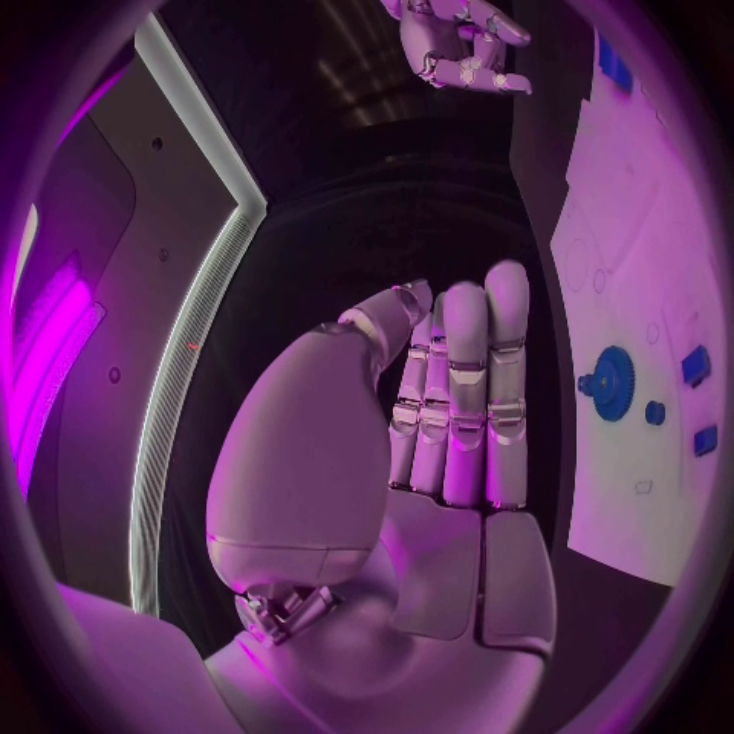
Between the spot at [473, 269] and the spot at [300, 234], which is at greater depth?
The spot at [300, 234] is further.

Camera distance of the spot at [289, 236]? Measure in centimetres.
It's 103.1cm away.

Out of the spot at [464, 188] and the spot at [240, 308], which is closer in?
It's the spot at [464, 188].

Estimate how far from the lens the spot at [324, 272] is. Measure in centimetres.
Somewhere near 79.3cm.

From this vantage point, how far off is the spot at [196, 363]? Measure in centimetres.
Maybe 106.3cm.

